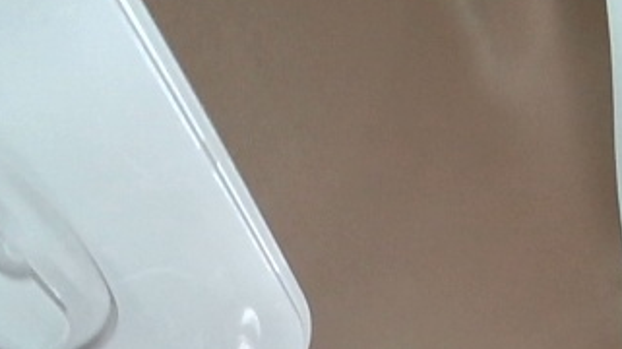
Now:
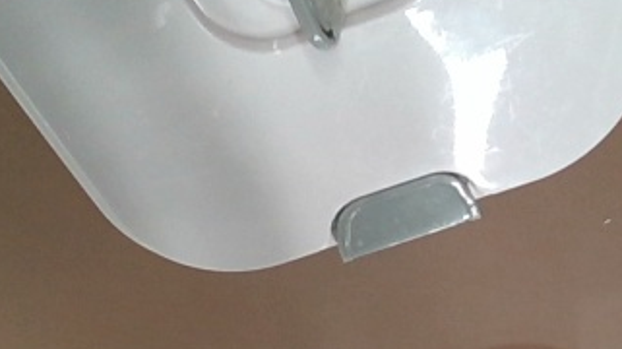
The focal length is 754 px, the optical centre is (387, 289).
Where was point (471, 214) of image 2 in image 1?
out of view
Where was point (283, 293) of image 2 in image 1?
out of view
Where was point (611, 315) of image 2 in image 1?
out of view
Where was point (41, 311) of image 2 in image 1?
out of view
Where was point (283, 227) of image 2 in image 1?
out of view
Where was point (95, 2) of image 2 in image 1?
out of view
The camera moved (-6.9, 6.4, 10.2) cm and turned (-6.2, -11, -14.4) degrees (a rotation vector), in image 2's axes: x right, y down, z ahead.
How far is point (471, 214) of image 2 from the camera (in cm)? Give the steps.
In image 1: out of view, so can't triangulate
Depth by eye ~ 32.8 cm
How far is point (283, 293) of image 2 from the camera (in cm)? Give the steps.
In image 1: out of view, so can't triangulate
Depth by eye ~ 55.9 cm
